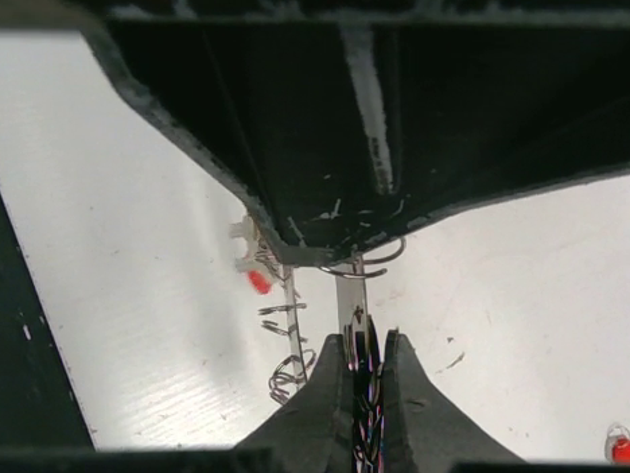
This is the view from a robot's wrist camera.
pixel (373,307) distance from viewpoint: 38.5 centimetres
pixel (455,229) depth (from camera): 41.0 centimetres
pixel (263,35) z distance from camera: 6.5 centimetres
straight-line distance pixel (607,285) to pixel (263,35): 45.9 centimetres
estimated depth of pixel (310,201): 9.8 centimetres
range to pixel (177,170): 35.6 centimetres
additional distance pixel (607,285) beyond pixel (185,59): 38.3 centimetres
dist pixel (310,201) to pixel (455,229): 32.8 centimetres
